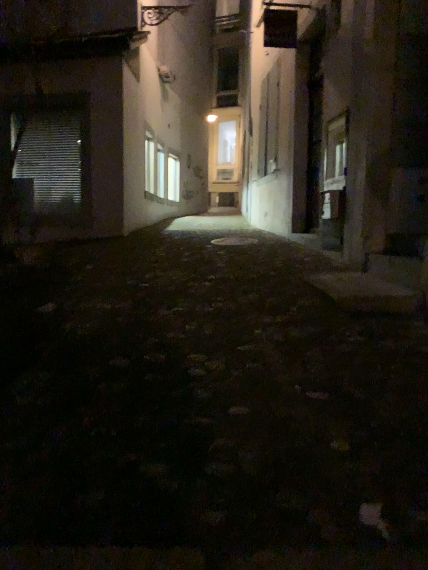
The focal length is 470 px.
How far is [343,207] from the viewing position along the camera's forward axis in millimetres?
4922

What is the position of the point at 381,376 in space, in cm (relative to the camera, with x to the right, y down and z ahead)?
(89, 52, 250)

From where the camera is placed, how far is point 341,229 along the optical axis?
16.3 ft

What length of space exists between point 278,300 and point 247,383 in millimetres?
1347

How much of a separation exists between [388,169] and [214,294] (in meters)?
2.13

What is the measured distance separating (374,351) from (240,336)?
798mm

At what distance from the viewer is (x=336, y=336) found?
2988 millimetres

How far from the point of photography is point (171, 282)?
4.12 m

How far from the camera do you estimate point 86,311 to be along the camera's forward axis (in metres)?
3.28

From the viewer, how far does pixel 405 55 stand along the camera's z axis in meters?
4.34

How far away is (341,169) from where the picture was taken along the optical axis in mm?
4941

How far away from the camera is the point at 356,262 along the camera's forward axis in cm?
466

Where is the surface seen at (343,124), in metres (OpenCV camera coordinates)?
(1.33, -1.57, 4.81)

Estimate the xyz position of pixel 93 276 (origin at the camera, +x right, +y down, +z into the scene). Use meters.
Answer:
(-1.10, -0.02, 4.36)

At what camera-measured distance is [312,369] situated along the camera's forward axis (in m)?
2.56

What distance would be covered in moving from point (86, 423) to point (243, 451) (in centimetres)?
67
